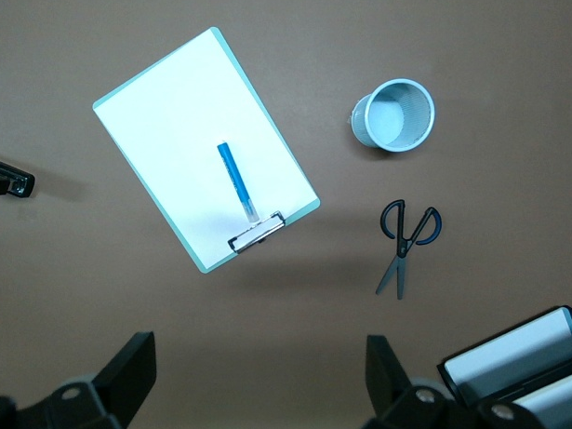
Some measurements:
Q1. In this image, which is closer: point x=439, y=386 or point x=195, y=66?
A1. point x=195, y=66

